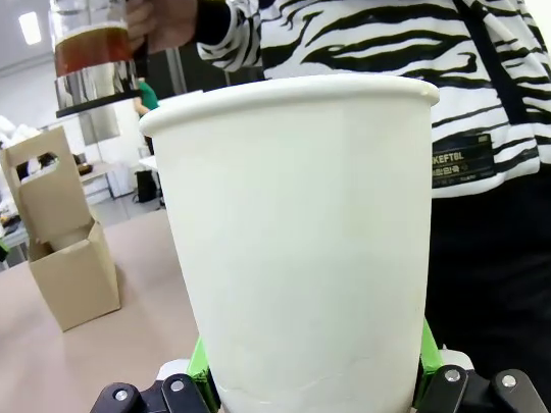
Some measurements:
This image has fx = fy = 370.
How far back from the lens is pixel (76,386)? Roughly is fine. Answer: 11 inches
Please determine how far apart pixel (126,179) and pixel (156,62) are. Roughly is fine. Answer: 81 inches
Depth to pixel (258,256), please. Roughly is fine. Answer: 3 inches
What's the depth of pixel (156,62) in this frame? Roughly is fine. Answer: 225 inches
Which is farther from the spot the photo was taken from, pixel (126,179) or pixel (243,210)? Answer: pixel (126,179)
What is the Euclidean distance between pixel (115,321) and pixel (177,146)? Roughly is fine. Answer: 14 inches
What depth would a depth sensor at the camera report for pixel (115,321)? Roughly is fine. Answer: 15 inches
